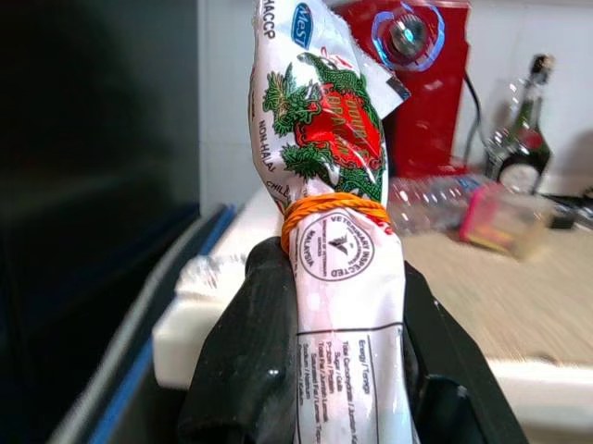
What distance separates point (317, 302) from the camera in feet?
0.23

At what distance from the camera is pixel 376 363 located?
66 mm

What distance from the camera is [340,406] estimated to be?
66mm

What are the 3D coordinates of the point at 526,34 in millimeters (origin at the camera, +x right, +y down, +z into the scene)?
(382, -314, 633)

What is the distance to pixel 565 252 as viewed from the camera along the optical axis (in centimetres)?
41.0

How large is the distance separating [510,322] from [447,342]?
0.24 metres

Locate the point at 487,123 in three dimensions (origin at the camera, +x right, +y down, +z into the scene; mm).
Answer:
(317, -165, 634)

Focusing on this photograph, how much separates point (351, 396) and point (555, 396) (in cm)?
22.2

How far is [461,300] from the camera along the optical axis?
296 mm

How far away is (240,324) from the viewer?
65 mm

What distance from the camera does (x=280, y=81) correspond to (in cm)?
10.1

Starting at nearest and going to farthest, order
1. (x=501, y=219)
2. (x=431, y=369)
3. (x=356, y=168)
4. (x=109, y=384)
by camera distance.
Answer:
(x=431, y=369) → (x=356, y=168) → (x=109, y=384) → (x=501, y=219)

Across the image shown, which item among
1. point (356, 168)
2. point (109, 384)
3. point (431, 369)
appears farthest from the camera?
point (109, 384)

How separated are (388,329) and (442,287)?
0.27 metres

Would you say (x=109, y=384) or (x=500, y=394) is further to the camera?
(x=109, y=384)

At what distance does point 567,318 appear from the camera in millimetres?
276

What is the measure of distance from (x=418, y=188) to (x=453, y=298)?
170mm

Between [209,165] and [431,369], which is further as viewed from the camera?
[209,165]

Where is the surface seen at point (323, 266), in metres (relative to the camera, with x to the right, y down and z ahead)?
(0.005, 0.009, 0.074)

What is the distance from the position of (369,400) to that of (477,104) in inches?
27.32

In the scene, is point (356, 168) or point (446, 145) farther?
point (446, 145)

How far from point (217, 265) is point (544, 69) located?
608mm

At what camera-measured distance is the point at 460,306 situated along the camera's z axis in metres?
0.29
